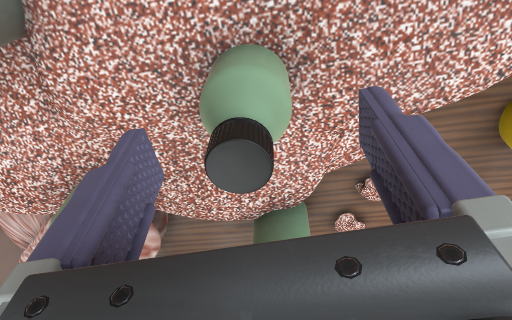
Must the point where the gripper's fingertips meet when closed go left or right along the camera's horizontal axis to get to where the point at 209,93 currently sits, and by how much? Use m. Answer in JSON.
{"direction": "left", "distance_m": 0.023}

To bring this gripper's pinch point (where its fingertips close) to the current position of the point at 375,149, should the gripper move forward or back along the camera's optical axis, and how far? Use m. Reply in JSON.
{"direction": "back", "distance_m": 0.027}

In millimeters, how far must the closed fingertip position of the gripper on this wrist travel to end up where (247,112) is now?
12

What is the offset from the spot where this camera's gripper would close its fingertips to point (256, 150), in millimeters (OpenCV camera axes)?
(1, 7, -17)

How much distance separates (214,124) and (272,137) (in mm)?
30

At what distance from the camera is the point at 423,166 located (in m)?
0.093

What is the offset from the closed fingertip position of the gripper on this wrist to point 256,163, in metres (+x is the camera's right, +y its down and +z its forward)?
(0.001, 0.013, -0.013)

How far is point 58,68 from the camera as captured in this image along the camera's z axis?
0.203 m

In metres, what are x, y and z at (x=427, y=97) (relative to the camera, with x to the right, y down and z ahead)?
(0.113, -0.041, 0.218)

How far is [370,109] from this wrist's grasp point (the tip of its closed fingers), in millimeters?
53

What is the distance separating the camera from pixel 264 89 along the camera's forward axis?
165 millimetres

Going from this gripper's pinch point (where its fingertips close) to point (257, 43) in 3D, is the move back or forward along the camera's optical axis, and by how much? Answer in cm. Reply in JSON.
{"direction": "forward", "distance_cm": 4.6}

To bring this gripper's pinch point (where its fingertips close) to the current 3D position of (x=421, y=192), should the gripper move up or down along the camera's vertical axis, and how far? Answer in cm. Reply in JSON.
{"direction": "down", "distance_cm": 2.0}

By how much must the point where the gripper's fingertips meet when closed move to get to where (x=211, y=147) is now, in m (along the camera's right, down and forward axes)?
(-0.017, 0.006, -0.016)

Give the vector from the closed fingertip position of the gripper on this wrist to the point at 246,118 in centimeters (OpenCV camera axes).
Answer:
(-0.3, -0.7, -0.6)

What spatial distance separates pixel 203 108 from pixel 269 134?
0.044 m

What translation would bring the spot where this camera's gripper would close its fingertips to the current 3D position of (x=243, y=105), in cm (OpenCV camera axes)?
(-0.5, -1.4, 0.4)

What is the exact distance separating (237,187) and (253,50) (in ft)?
0.284

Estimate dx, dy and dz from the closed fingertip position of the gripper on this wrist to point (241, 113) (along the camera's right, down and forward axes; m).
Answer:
(-0.006, -0.010, 0.002)

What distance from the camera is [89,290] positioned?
0.066 meters
